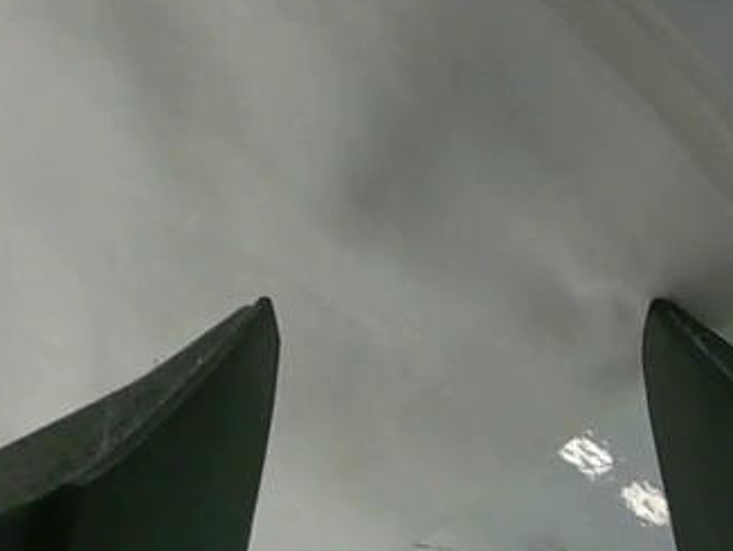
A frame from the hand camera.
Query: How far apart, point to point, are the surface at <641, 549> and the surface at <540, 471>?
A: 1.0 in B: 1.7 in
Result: A
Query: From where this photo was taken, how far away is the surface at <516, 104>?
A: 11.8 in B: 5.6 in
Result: B
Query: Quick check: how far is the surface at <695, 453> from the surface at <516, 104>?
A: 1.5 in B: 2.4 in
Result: B
